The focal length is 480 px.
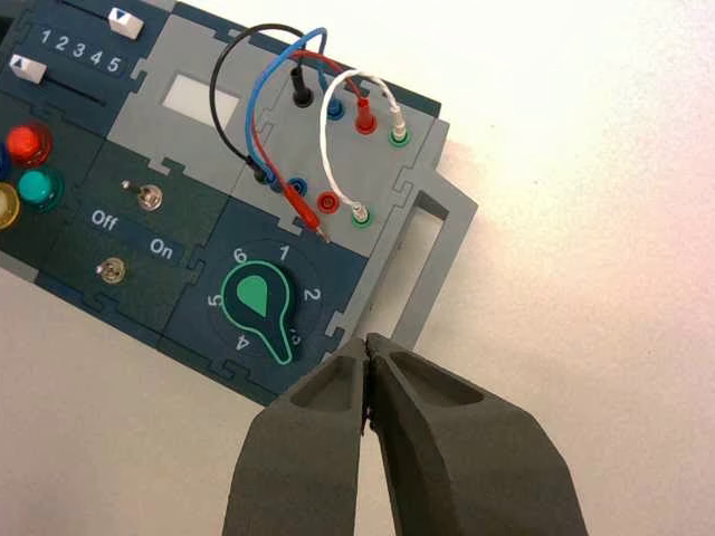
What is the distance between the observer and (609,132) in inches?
14.61

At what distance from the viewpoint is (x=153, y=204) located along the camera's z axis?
0.310m

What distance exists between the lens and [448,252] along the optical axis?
0.294 meters

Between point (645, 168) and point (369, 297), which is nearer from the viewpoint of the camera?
point (369, 297)

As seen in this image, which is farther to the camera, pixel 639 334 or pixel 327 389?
pixel 639 334

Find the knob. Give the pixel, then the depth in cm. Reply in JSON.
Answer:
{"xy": [256, 297], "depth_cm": 27.7}

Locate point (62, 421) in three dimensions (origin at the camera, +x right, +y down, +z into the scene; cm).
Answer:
(-24.7, 12.8, 38.2)

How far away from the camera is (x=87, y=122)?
0.320m

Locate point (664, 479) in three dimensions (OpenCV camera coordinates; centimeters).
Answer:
(21.8, 15.1, 34.5)

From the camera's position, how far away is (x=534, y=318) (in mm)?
362

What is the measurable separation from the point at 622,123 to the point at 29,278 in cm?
44.6

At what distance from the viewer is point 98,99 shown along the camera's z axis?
1.052 ft

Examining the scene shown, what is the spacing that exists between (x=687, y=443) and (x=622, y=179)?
19.8cm

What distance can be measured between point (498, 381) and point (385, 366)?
0.274m

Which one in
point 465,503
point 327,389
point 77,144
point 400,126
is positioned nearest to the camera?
point 465,503

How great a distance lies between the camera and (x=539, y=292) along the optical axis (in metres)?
0.364

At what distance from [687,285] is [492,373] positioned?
156 mm

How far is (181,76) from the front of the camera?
1.049ft
